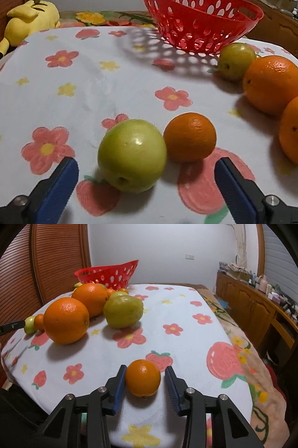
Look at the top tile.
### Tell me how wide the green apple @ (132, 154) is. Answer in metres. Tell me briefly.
My estimate is 0.047 m.

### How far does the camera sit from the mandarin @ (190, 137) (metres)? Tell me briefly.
Maybe 0.145 m.

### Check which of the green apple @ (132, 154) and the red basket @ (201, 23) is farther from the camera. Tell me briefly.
Looks like the red basket.

